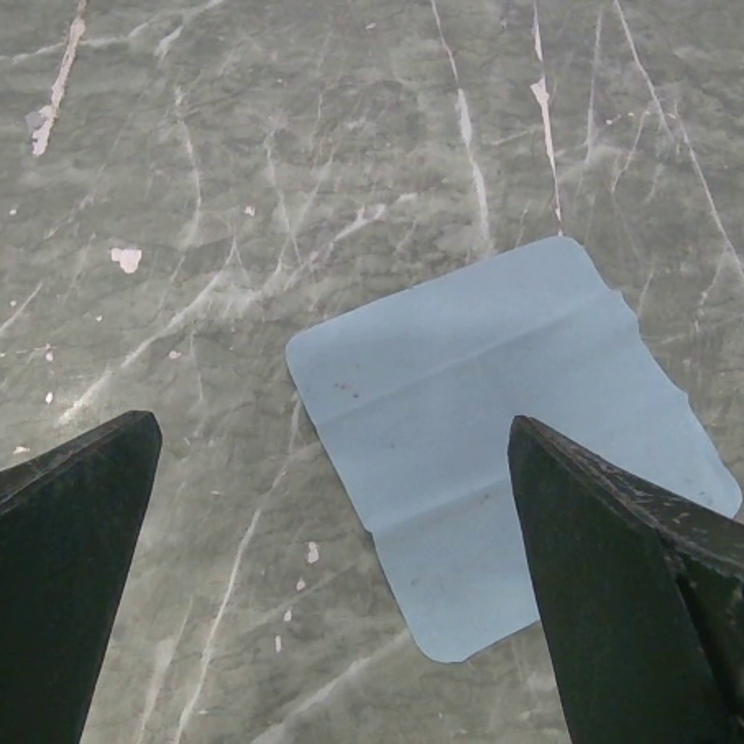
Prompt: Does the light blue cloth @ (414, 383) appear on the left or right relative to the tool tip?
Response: right

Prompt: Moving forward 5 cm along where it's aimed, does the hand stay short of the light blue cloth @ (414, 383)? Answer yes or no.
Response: yes

